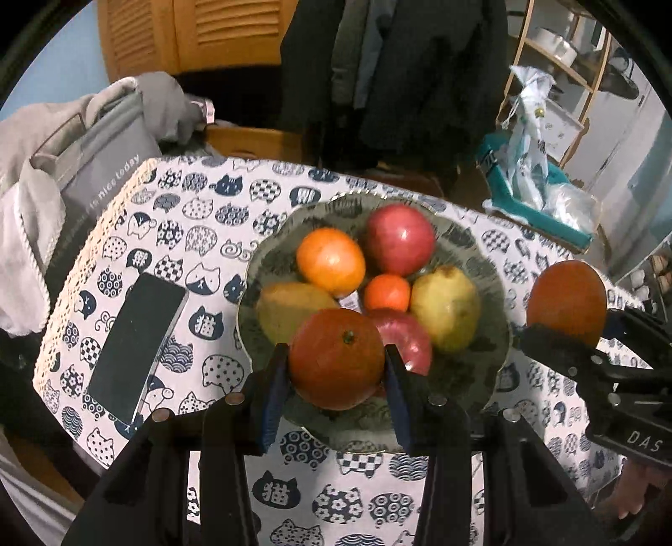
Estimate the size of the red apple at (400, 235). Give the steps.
True span ≈ 6.6 cm
Edges: (400, 203), (400, 275)
Span in pixels = 275 - 203 = 72 px
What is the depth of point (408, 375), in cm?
9.1
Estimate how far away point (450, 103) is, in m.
0.421
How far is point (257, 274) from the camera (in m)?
0.218
